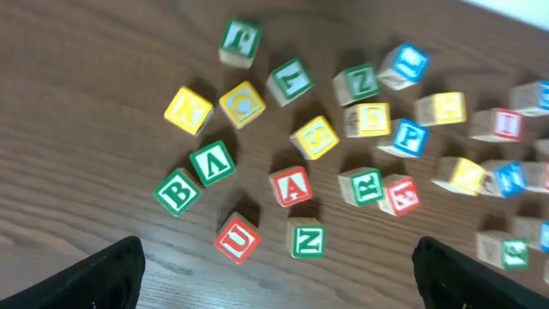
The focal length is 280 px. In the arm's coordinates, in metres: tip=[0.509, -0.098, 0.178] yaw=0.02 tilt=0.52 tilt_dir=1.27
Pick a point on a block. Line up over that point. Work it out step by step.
Block: pixel (212, 161)
Where the gripper would land: (242, 196)
Gap right in the picture ≈ -0.028 m
Gap up in the picture ≈ 0.033 m
Picture right, in the arm's axes = (cos(yaw), sin(yaw)) = (cos(0.02), sin(0.02)) = (1.000, 0.020)
Picture up, in the arm's axes = (-sin(yaw), cos(yaw)) = (-0.020, 1.000)
Move = gap right × picture right + gap up × picture up = -0.028 × (1.000, 0.020) + 0.033 × (-0.020, 1.000) = (-0.029, 0.032) m
New position = tip + move = (0.509, -0.098) + (-0.029, 0.032) = (0.480, -0.066) m
Distance to move = √((-0.029)² + 0.032²) = 0.043 m
Lined up before moving (within 0.02 m)? 0.043 ≥ 0.02, so no
